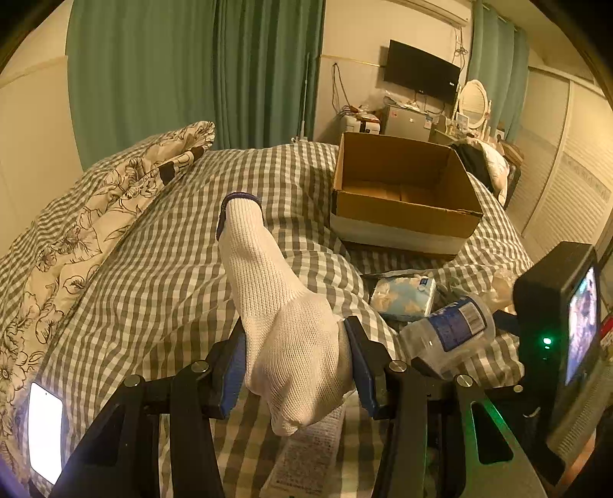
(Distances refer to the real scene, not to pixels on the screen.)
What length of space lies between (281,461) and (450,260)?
0.36 m

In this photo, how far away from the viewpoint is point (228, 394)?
6.7 centimetres

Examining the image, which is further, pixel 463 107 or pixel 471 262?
pixel 463 107

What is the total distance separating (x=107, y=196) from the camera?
32.6cm

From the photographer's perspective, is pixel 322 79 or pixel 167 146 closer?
pixel 167 146

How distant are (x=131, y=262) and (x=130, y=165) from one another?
22.4 cm

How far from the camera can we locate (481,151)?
2.881ft

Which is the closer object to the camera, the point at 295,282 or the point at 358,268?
the point at 295,282

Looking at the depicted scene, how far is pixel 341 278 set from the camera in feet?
0.84

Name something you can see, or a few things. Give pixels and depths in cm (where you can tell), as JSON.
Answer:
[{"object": "floral pillow", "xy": [96, 215]}, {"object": "open cardboard box", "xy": [402, 192], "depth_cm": 42.1}, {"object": "white knit glove", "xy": [280, 307], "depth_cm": 11.0}, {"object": "lit phone", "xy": [45, 433]}]

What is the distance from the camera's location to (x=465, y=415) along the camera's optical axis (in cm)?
4.4

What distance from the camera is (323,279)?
0.800 ft

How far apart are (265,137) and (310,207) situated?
201.5 cm

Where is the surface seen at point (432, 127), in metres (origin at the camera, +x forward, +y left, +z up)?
(1.670, -1.261, 1.254)

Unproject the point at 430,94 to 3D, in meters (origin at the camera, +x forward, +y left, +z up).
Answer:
(1.481, -1.205, 1.525)

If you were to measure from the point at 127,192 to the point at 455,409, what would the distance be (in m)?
0.48

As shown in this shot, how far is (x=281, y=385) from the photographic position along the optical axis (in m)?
0.09

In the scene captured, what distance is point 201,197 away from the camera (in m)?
0.39
